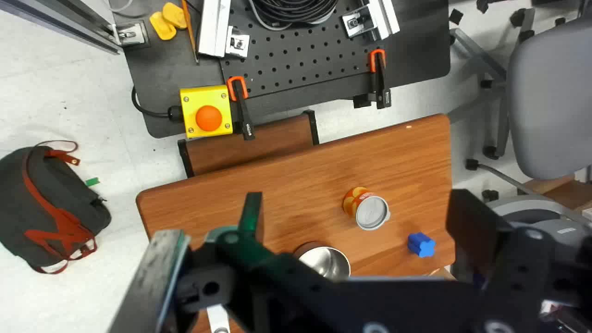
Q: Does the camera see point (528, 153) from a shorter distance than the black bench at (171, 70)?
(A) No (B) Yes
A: A
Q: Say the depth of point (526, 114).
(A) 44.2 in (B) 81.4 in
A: A
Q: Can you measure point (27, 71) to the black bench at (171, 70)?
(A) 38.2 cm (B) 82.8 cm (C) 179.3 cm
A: B
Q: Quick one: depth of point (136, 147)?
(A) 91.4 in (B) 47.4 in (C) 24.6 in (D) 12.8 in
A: B
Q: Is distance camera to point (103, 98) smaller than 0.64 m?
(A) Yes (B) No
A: B
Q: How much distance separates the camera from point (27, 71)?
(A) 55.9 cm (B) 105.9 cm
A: B
